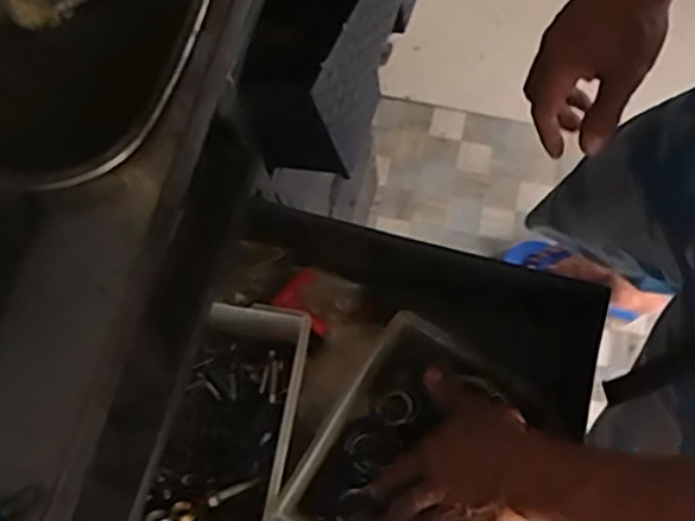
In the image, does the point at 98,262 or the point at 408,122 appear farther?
the point at 408,122

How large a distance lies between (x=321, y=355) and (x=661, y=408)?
309 mm

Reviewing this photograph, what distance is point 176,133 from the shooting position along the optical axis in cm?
44.5

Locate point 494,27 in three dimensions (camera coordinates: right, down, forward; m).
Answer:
(0.317, -0.501, 1.475)

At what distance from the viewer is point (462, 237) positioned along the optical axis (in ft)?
4.341

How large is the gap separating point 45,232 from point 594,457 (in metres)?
0.364

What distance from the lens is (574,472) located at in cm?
43.9

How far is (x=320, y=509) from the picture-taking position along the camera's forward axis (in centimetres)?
62.2

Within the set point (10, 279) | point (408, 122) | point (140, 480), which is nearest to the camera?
point (10, 279)

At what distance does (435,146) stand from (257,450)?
35.57 inches

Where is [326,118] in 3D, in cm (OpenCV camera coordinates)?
(-1.8, -12.4, 61.5)

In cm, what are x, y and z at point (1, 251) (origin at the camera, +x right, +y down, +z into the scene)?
(-19.6, -0.6, 42.6)

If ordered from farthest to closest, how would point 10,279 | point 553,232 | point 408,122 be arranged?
1. point 408,122
2. point 553,232
3. point 10,279

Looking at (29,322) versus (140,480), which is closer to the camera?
(29,322)

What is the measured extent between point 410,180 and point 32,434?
1.047 meters

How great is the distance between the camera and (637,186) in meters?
0.658

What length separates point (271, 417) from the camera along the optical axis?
2.056 feet

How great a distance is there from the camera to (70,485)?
387mm

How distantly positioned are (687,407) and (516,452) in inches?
7.49

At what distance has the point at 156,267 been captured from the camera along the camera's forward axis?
0.429 meters

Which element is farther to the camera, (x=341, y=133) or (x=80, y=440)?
(x=341, y=133)

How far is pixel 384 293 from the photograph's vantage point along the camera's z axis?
2.071 feet

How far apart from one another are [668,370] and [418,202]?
2.669 feet
